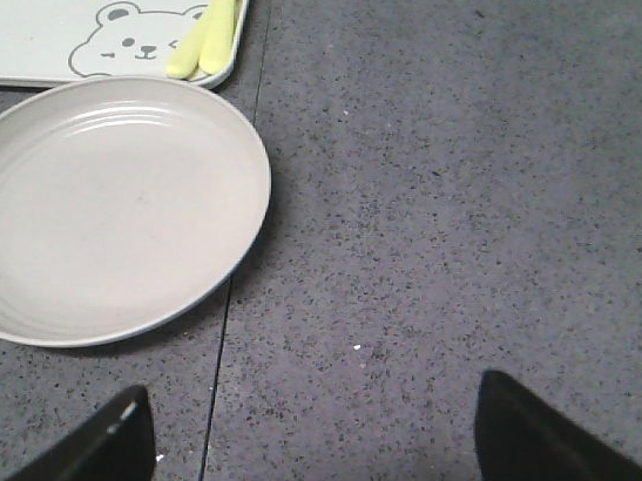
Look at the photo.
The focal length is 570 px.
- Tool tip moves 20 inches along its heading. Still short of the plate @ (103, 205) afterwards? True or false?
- false
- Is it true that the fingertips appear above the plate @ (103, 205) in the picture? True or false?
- false
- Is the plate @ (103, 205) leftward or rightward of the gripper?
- left
